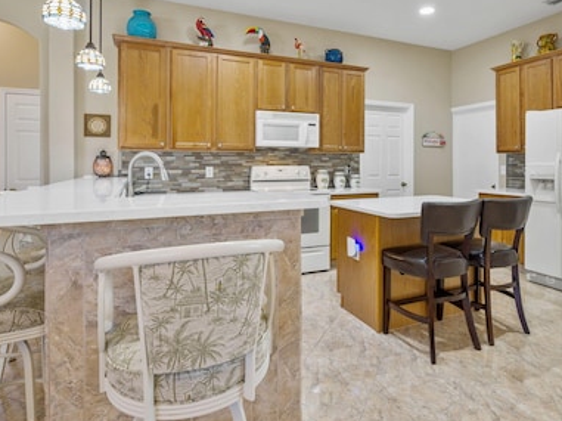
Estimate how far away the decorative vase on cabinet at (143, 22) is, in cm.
382.8
